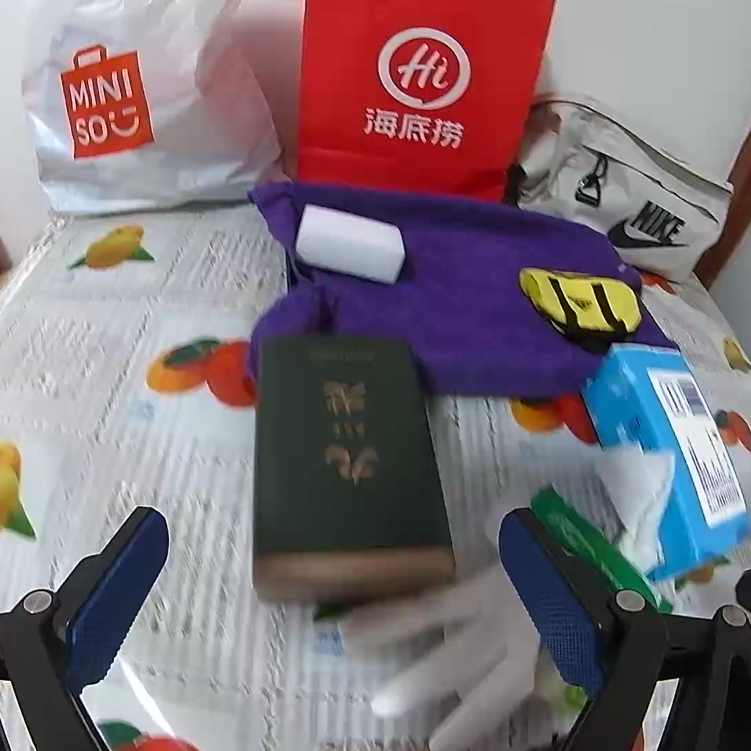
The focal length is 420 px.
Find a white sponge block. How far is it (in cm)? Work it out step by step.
Location: (350, 248)
Opposite edges: (298, 232), (405, 257)
Apparent span = √((405 − 298)² + (257 − 232)²) = 110 px
True span ≈ 8.2 cm
Depth = focal length × true span / apparent span = 420 × 8.2 / 110 = 31.3 cm
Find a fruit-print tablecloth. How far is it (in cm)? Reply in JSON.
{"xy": [78, 397], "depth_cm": 24.3}
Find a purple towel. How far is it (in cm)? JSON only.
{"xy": [467, 301], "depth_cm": 32.9}
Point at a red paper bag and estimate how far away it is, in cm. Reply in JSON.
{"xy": [416, 65], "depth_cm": 29.8}
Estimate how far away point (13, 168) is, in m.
0.438
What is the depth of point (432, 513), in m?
0.162
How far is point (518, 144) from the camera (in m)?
0.356
